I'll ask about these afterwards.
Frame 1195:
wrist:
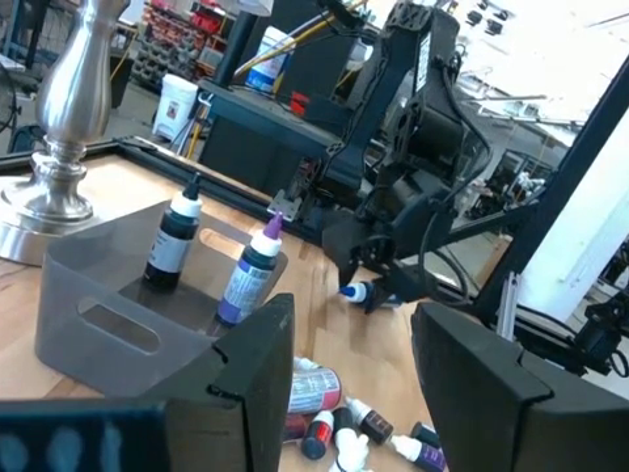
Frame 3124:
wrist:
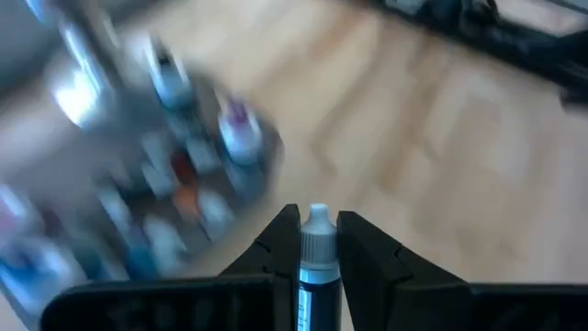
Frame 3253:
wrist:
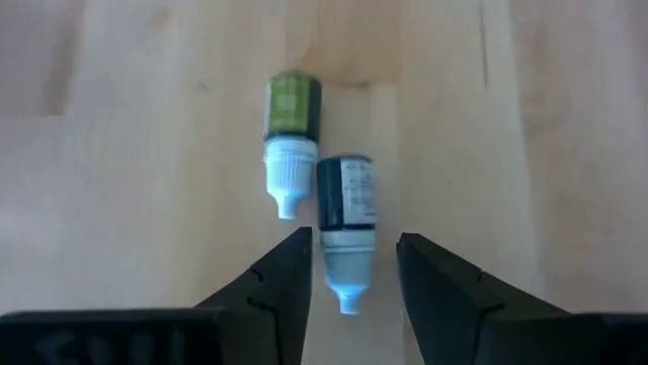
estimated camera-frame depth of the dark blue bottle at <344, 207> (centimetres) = 11
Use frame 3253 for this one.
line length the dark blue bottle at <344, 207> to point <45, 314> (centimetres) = 8
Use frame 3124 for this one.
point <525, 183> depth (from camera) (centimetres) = 36
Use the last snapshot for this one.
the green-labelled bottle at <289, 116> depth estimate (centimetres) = 12
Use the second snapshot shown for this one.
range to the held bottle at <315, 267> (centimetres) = 10
